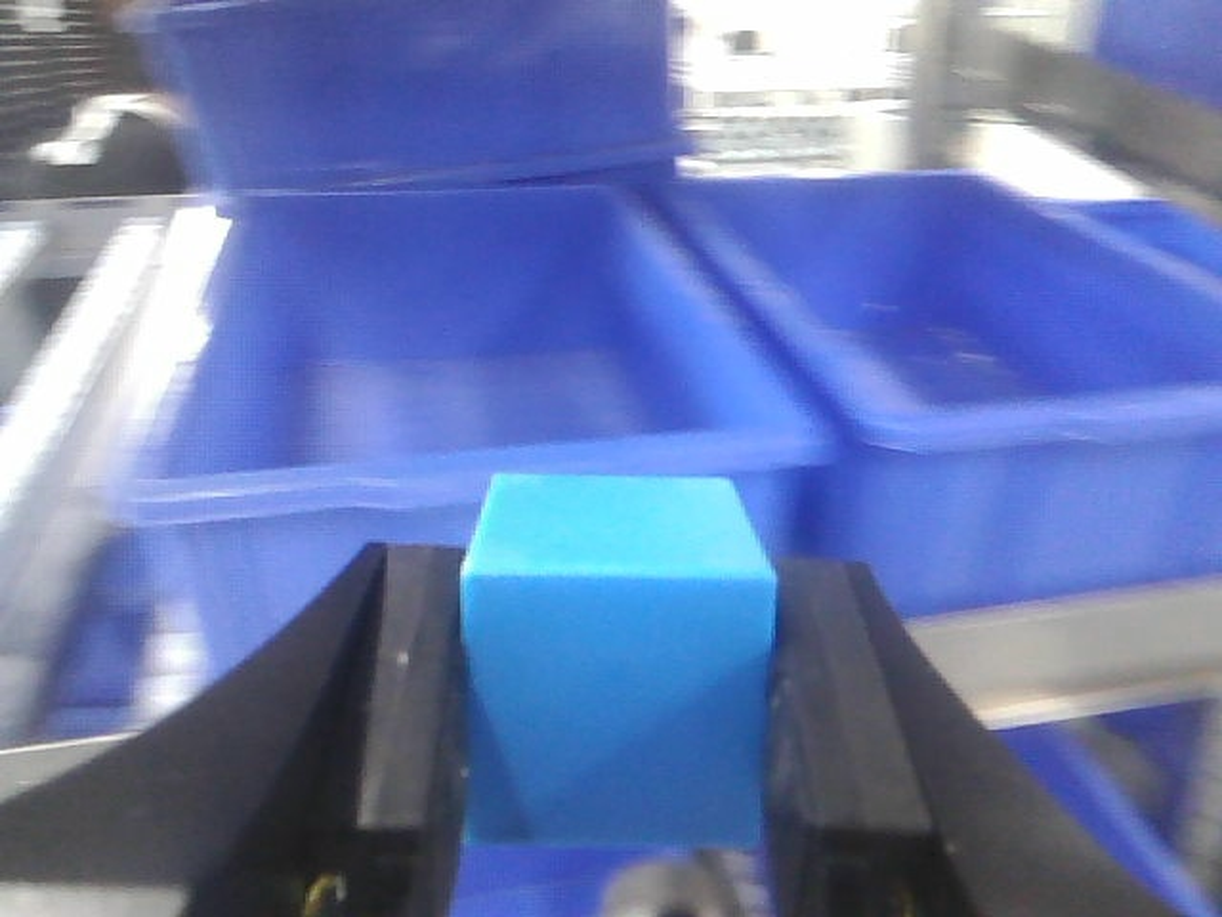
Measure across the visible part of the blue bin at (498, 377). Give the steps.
True size ≈ 37.1 cm
Edge pixels: (138, 455), (735, 326)
Size in pixels = √((735 - 138)² + (455 - 326)²) = 611 px
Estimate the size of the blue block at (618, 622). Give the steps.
True size ≈ 4.4 cm
Edge pixels: (615, 844), (620, 479)
Size in pixels = √((620 - 615)² + (844 - 479)²) = 365 px
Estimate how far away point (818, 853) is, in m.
0.078
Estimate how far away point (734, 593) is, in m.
0.102
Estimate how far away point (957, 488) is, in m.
0.555
